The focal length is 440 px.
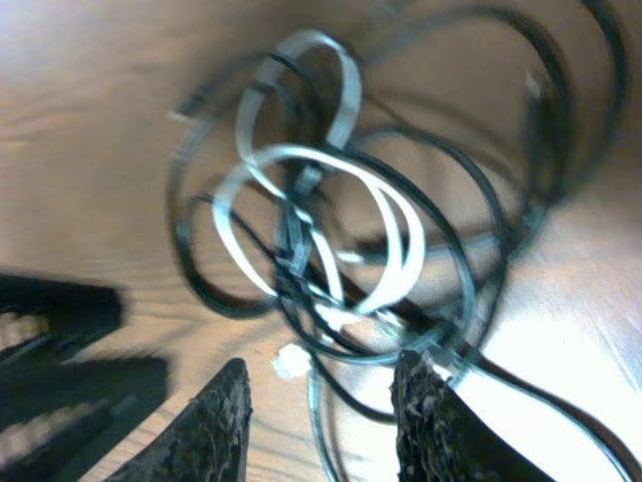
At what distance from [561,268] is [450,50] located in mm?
104

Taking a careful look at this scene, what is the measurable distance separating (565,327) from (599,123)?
0.260 ft

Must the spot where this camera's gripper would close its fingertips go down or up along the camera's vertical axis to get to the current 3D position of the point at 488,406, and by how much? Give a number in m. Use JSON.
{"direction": "down", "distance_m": 0.038}

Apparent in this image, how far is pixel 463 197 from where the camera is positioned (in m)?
0.192

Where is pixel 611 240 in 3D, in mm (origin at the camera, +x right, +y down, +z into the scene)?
(109, 0, 164)

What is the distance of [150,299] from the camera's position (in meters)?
0.308

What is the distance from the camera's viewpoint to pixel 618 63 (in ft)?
0.527

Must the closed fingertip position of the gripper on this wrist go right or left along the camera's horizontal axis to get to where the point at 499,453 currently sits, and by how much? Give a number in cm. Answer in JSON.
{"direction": "right", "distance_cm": 2.6}

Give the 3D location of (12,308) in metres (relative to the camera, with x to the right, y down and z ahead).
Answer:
(-0.087, 0.019, 0.120)

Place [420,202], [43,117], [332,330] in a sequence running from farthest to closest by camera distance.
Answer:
[43,117]
[332,330]
[420,202]

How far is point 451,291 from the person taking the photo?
7.74 inches

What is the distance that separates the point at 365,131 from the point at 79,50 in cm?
27.2

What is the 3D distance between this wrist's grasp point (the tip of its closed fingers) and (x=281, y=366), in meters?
0.159

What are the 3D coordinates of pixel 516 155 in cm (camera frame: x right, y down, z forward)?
(8.1, -3.5, 18.0)

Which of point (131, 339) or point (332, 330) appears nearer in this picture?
point (332, 330)

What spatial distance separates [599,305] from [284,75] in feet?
0.610

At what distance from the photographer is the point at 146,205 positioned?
1.002ft

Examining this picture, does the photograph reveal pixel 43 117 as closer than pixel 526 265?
No

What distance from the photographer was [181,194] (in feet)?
0.940

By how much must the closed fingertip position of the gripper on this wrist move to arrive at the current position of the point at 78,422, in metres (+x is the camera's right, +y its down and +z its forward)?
(-0.057, 0.010, 0.009)

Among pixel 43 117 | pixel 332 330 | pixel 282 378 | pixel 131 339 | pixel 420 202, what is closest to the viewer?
pixel 420 202

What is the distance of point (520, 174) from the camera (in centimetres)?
17.9

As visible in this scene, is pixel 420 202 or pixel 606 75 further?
pixel 420 202

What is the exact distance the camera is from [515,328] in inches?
7.22

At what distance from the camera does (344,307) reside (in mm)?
225

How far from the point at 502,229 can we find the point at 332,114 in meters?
0.101

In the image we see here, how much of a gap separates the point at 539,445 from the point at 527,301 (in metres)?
0.059
